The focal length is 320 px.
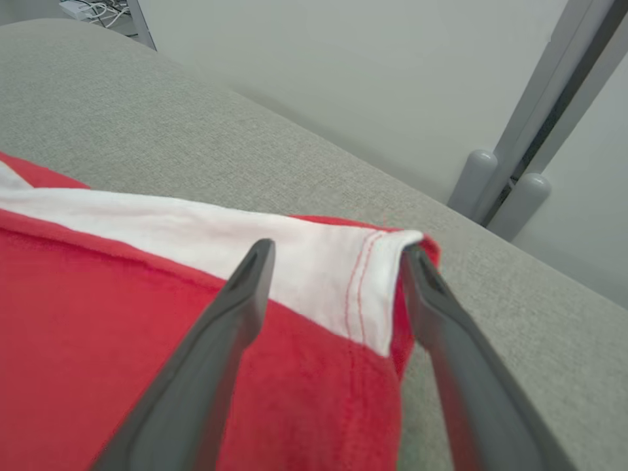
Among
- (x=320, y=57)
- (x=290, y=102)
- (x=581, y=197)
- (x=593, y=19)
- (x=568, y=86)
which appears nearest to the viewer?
(x=593, y=19)

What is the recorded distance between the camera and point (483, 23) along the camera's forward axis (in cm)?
31.2

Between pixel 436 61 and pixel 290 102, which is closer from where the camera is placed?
pixel 436 61

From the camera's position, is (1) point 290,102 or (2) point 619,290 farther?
(1) point 290,102

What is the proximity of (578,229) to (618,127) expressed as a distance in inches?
5.18

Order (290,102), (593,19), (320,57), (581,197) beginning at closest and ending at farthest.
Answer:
1. (593,19)
2. (581,197)
3. (320,57)
4. (290,102)

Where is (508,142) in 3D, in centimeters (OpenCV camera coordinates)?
(23.3, -11.2, 36.4)

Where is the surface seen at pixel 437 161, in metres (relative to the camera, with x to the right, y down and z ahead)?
(0.175, -0.105, 0.441)

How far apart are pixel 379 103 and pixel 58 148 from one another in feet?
1.210

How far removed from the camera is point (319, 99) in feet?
1.705

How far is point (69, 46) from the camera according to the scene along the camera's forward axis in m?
0.359

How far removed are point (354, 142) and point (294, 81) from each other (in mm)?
144

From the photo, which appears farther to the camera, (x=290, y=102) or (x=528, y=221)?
(x=290, y=102)

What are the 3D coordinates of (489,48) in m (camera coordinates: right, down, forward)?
(0.186, -0.199, 0.321)

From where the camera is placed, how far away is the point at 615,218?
0.331m

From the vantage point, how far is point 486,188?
0.414 metres

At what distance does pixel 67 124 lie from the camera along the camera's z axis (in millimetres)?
260

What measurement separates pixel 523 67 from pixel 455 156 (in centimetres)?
12.9

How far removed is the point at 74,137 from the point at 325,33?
34.4 cm

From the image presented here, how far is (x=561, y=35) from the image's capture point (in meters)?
0.277

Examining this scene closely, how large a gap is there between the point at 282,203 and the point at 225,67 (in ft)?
1.768

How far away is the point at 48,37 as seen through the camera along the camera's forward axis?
1.232 feet

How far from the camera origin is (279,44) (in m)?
0.510
